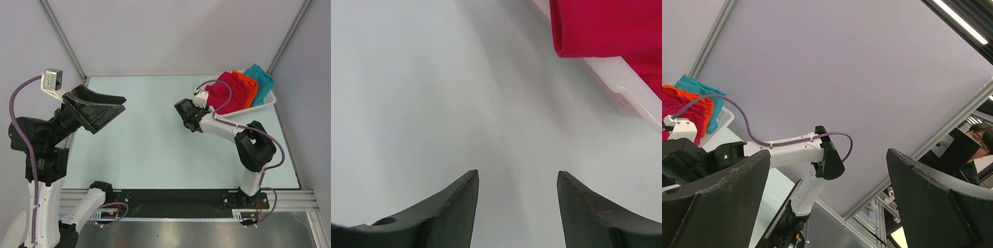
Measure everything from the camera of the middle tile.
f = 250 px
| the crimson shirt seen at [631, 26] side-to-side offset relative to the gripper | right by 63 mm |
| the crimson shirt seen at [631, 26] offset from the fingertips along pointing direction | 56 mm |
